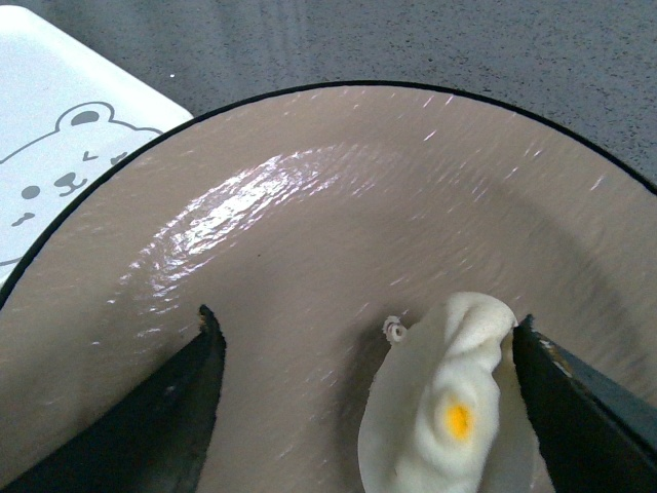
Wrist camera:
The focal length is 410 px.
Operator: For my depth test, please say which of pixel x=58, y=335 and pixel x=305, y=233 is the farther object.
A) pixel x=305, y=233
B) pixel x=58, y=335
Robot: A
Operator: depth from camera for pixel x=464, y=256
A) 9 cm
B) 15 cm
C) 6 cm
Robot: B
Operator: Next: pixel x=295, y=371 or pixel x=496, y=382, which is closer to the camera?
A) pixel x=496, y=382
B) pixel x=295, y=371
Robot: A
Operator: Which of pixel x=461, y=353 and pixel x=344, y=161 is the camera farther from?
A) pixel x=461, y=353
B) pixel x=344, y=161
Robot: B
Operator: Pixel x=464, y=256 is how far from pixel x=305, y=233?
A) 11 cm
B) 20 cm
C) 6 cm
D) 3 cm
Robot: C
